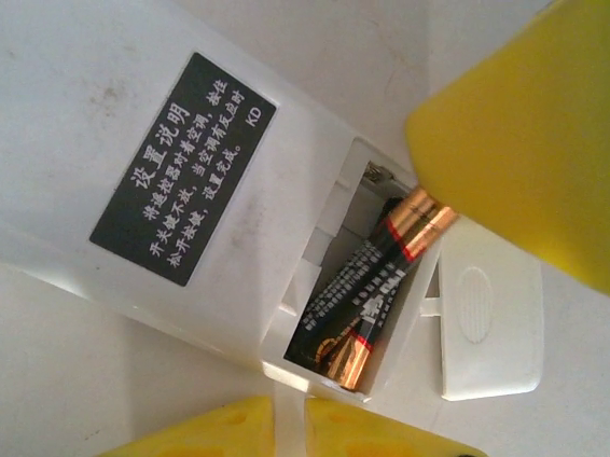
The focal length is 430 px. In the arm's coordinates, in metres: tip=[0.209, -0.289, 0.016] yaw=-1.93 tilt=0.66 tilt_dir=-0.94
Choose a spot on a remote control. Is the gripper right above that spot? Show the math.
Remote control: at (98, 120)
Spot straight below the gripper: (286, 414)
Gap right in the image ≈ -0.040 m
Gap up in the image ≈ 0.055 m
Image right, in the arm's axes = (cos(yaw), sin(yaw)) = (cos(-1.93), sin(-1.93)) = (-0.352, -0.936)
Image up, in the arm's axes = (-sin(yaw), cos(yaw)) = (0.936, -0.352)
Move = gap right * image right + gap up * image up = -0.040 * (-0.352, -0.936) + 0.055 * (0.936, -0.352) = (0.066, 0.018) m
New position = tip + move = (0.209, -0.289) + (0.066, 0.018) = (0.275, -0.271) m
Distance to move = sqrt(0.066^2 + 0.018^2) = 0.068 m
Lined up (within 0.02 m)? 0.068 >= 0.02, so no
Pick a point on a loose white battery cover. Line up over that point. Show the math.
Loose white battery cover: at (487, 313)
Spot straight below the gripper: (286, 414)
Gap right in the image ≈ 0.054 m
Gap up in the image ≈ 0.021 m
Image right, in the arm's axes = (cos(yaw), sin(yaw)) = (cos(-1.93), sin(-1.93)) = (-0.352, -0.936)
Image up, in the arm's axes = (-sin(yaw), cos(yaw)) = (0.936, -0.352)
Move = gap right * image right + gap up * image up = 0.054 * (-0.352, -0.936) + 0.021 * (0.936, -0.352) = (0.001, -0.058) m
New position = tip + move = (0.209, -0.289) + (0.001, -0.058) = (0.210, -0.347) m
Distance to move = sqrt(0.001^2 + (-0.058)^2) = 0.058 m
Lined up to begin with (within 0.02 m)? 0.058 >= 0.02, so no
